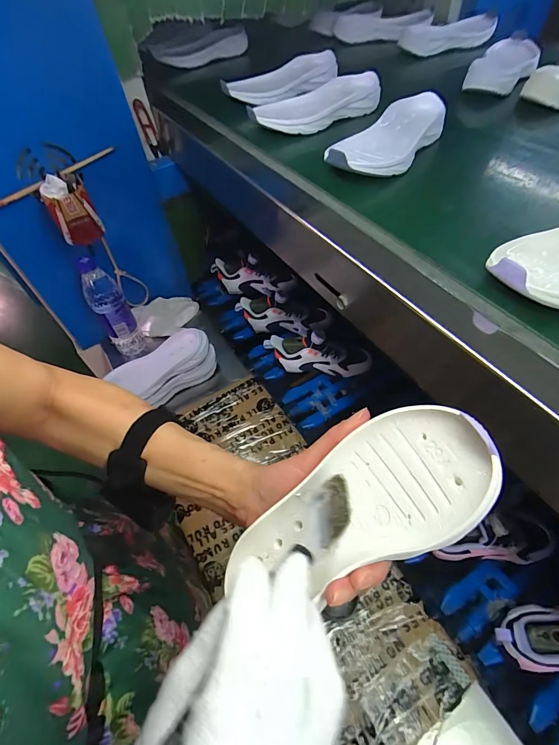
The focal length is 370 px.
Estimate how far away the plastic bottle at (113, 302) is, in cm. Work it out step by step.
Edges: (80, 258), (141, 356)
True size ≈ 22.9 cm
Apparent size = sqrt((141 - 80)^2 + (356 - 258)^2) = 115 px
Distance from the camera = focal length * true size / apparent size = 370 * 22.9 / 115 = 73.7 cm
